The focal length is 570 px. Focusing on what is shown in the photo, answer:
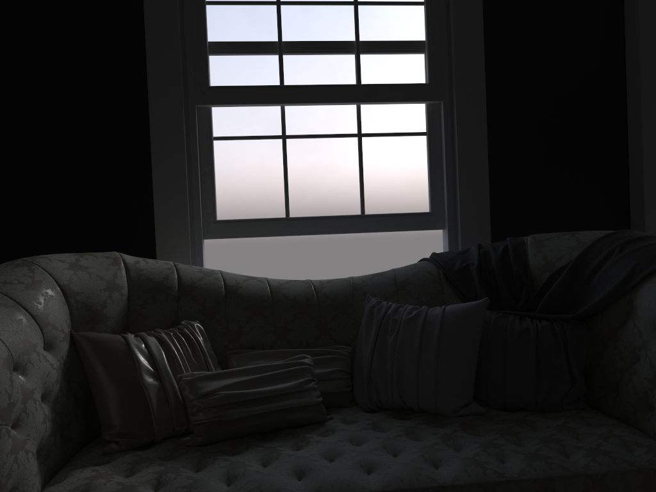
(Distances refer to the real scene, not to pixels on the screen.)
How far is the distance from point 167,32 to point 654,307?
261 cm

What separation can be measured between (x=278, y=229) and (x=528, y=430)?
67.2 inches

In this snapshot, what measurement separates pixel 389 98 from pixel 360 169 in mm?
421

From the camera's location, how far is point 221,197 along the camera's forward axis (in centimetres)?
314

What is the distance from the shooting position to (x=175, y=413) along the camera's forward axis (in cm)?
204

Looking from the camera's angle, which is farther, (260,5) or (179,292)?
(260,5)

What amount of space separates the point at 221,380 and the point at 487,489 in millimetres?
975

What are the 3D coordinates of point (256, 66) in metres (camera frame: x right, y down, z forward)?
(-0.39, -1.04, 3.10)

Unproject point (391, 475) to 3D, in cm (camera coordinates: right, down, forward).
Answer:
(19, 64, 168)

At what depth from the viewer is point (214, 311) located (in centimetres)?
249

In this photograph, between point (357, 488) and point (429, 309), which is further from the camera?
point (429, 309)

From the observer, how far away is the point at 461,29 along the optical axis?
124 inches

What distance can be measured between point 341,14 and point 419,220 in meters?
1.22

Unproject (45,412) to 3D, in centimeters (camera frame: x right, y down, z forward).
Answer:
(-92, 51, 186)

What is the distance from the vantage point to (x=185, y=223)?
302 centimetres

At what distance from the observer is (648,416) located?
6.56ft

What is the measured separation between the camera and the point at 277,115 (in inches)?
125

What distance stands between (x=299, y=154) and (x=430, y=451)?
1.88m

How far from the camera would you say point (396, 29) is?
318 centimetres

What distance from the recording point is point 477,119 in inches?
125

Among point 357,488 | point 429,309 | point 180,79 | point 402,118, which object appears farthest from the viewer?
point 402,118

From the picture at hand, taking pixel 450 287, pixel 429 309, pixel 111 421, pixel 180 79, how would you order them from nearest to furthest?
pixel 111 421 → pixel 429 309 → pixel 450 287 → pixel 180 79

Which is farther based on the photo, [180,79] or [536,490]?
[180,79]
